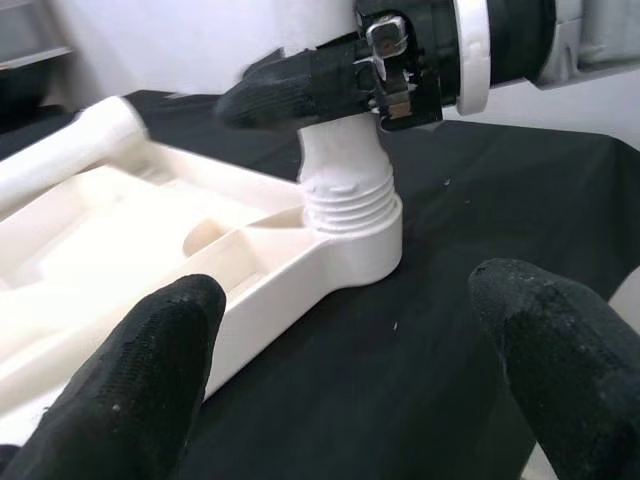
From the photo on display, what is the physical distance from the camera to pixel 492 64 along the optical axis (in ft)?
0.536

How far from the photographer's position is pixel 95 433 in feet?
0.180

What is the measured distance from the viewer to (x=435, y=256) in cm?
26.1

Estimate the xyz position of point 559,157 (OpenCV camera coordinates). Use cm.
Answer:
(19.3, -6.8, 33.3)

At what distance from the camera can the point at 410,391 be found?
0.629ft

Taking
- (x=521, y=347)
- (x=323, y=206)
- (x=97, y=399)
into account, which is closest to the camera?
(x=97, y=399)

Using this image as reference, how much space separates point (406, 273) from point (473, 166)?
14.7 cm

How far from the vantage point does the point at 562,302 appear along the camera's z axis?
7.4 cm

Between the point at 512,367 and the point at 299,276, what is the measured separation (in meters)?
0.146

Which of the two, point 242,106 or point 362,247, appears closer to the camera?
point 242,106

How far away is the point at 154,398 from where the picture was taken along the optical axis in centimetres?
6.5

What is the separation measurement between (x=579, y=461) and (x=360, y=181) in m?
0.165

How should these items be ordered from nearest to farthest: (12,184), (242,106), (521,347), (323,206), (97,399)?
(97,399)
(521,347)
(242,106)
(323,206)
(12,184)

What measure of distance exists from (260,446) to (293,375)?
37 mm

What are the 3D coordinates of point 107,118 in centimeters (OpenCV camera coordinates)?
(-21.1, -11.8, 39.3)

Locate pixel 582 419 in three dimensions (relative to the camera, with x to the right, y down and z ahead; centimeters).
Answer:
(4.1, 2.9, 6.5)

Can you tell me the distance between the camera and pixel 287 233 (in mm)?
239

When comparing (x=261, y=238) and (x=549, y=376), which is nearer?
(x=549, y=376)

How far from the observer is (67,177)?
0.373 meters

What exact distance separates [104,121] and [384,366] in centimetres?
35.4

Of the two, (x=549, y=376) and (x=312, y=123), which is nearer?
(x=549, y=376)

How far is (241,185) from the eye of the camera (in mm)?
334

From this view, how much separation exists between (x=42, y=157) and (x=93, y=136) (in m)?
0.047
